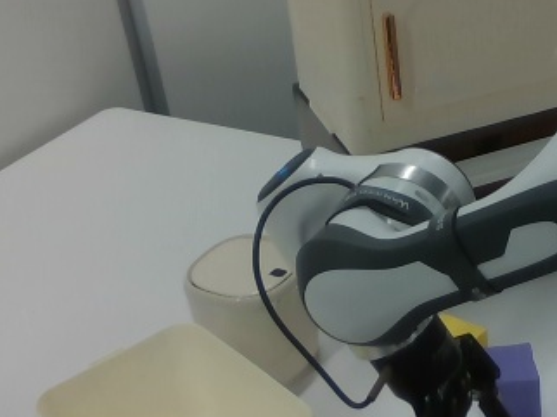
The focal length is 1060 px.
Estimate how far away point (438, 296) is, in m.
0.730
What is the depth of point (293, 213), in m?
0.848
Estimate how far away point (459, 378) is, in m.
0.963
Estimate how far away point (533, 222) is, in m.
0.677
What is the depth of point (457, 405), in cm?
94.1
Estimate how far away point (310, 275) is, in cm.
75.6
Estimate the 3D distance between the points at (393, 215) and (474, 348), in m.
0.269
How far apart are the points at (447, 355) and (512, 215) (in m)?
0.271
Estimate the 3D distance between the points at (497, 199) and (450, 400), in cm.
30.2
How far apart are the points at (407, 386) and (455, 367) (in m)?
0.046
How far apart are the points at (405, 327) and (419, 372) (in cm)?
16.2
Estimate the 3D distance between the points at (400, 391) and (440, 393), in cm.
3.7
